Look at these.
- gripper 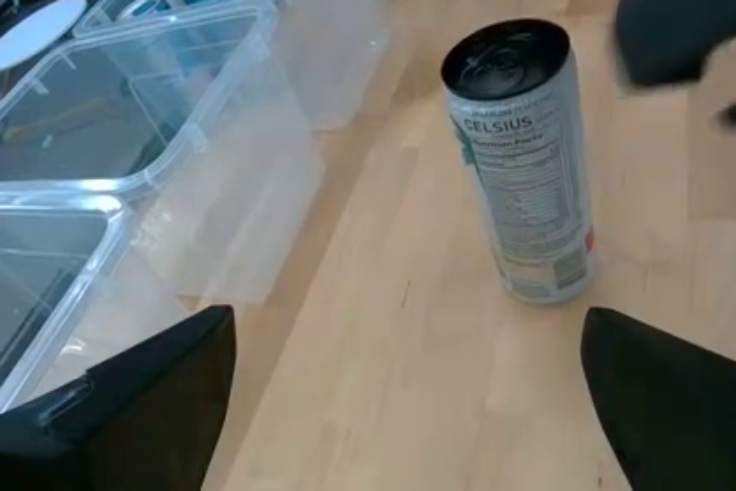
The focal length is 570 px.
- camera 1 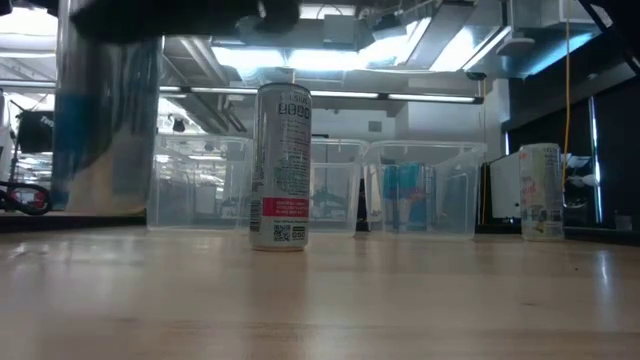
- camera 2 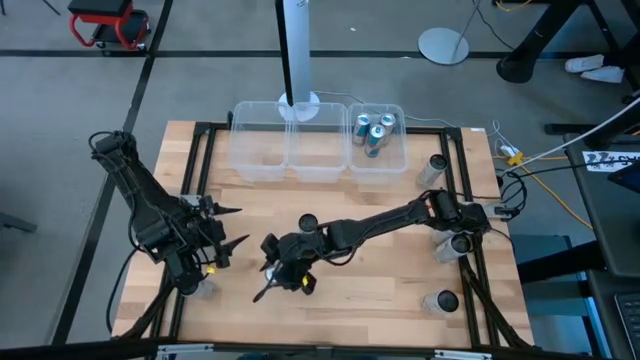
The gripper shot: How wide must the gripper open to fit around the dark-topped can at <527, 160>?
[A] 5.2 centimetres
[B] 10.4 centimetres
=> [A] 5.2 centimetres
